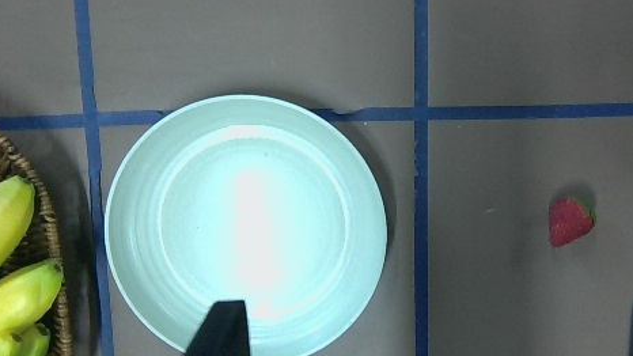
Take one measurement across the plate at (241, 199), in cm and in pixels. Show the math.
True size ≈ 19.7 cm
Opposite edges: (109, 198), (384, 259)
Apparent size = √((384 - 109)² + (259 - 198)²) = 282 px
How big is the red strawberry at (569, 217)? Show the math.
True size ≈ 3.3 cm
Opposite edges: (549, 228), (589, 208)
Apparent size = √((589 - 549)² + (228 - 208)²) = 45 px
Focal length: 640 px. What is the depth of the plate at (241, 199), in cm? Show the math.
Depth = focal length × true size / apparent size = 640 × 19.7 / 282 = 44.7 cm
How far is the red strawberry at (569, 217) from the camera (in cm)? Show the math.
Depth = focal length × true size / apparent size = 640 × 3.3 / 45 = 46.9 cm
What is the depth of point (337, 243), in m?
0.468
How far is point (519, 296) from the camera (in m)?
0.483
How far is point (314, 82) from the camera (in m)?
0.457
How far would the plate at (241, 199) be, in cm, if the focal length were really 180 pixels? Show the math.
Depth = focal length × true size / apparent size = 180 × 19.7 / 282 = 12.6 cm
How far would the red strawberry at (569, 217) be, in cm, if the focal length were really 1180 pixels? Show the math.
Depth = focal length × true size / apparent size = 1180 × 3.3 / 45 = 86.5 cm
